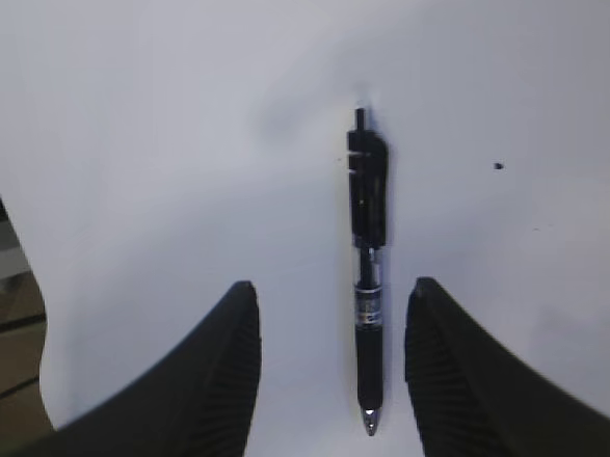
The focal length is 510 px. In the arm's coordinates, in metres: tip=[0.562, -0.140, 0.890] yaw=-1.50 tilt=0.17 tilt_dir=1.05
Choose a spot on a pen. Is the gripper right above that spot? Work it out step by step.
Pen: at (368, 151)
Spot straight below the gripper: (355, 181)
Gap right in the image ≈ 0.004 m
Gap up in the image ≈ 0.012 m
Image right, in the arm's axes = (cos(yaw), sin(yaw)) = (cos(-1.50), sin(-1.50)) = (0.071, -0.997)
Image up, in the arm's axes = (-sin(yaw), cos(yaw)) = (0.997, 0.071)
Move = gap right * image right + gap up * image up = 0.004 * (0.071, -0.997) + 0.012 * (0.997, 0.071) = (0.012, -0.003) m
Target = tip + move = (0.562, -0.140) + (0.012, -0.003) = (0.574, -0.143) m
Distance to move = sqrt(0.012^2 + (-0.003)^2) = 0.012 m
Lined up (within 0.02 m)? 0.012 < 0.02, so yes
